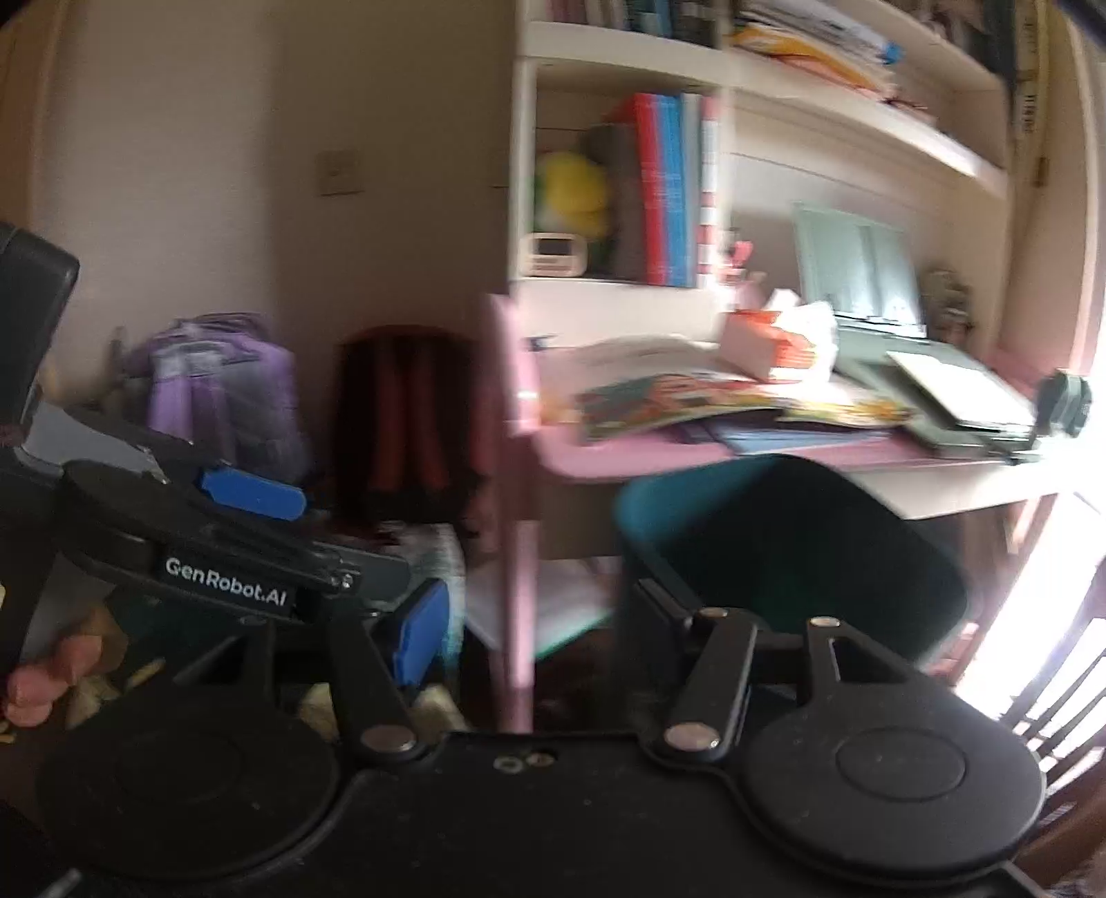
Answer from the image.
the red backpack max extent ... 0.348 meters
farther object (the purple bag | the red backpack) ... the red backpack
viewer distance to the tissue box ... 0.502 meters
